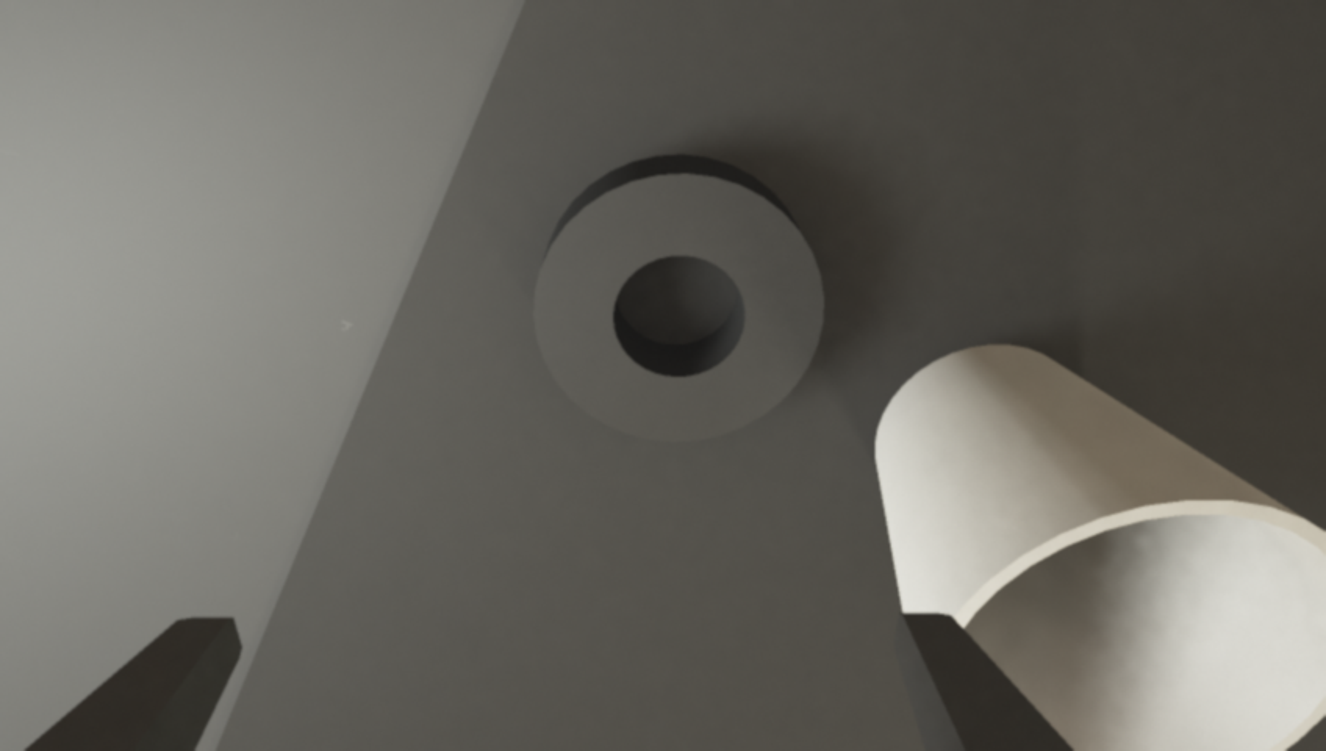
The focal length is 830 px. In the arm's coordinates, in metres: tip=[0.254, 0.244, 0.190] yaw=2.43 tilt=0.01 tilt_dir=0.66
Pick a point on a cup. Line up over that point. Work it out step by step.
Cup: pixel (1115, 600)
Where the gripper would land: (601, 340)
Error right in the image ~ 0.132 m
Error up in the image ~ -0.061 m
Image right, in the arm's axes = (cos(yaw), sin(yaw)) = (cos(2.43), sin(2.43)) = (-0.757, 0.653)
Image up, in the arm's axes = (-sin(yaw), cos(yaw)) = (-0.653, -0.757)
Move = error right * image right + error up * image up = 0.132 * (-0.757, 0.653) + (-0.061) * (-0.653, -0.757) = (-0.060, 0.132) m
Goal = tip + move = (0.254, 0.244) + (-0.060, 0.132) = (0.194, 0.376) m
Distance to move = sqrt((-0.060)**2 + 0.132**2) = 0.145 m
Lined up before the move (within 0.02 m)? 0.145 >= 0.02, so no
